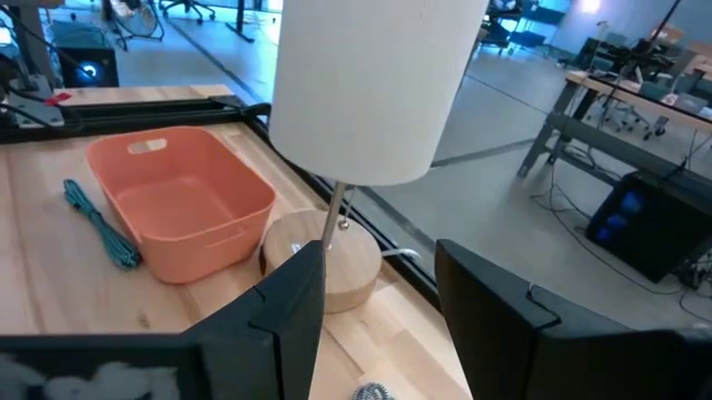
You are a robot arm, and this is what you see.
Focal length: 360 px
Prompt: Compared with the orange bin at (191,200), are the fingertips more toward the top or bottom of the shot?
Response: The fingertips are closer to the bottom edge than the orange bin at (191,200).

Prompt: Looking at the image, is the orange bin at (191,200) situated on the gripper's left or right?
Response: That's left.

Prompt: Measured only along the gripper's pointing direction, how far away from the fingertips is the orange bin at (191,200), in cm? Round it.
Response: 35 cm along the approach axis.

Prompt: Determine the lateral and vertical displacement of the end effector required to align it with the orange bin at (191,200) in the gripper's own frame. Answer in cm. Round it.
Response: Go 23 cm to the left and 12 cm down.

